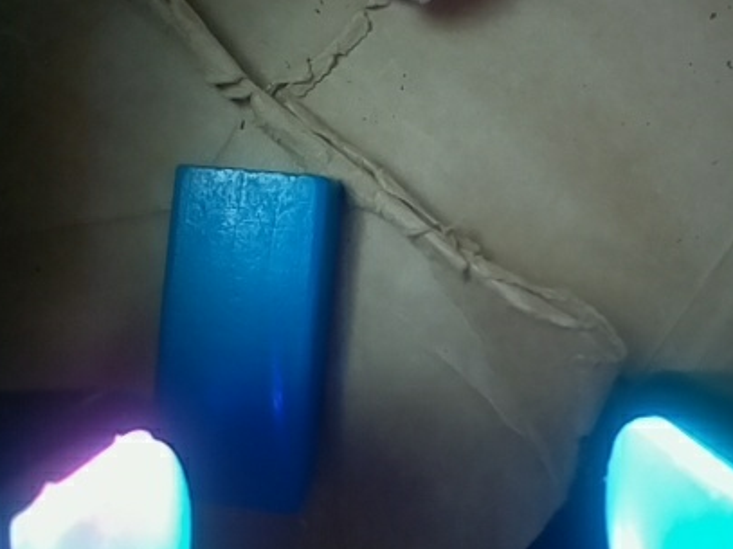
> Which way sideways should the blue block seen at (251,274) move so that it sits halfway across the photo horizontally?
Right
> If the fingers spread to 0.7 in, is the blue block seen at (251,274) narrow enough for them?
Nope
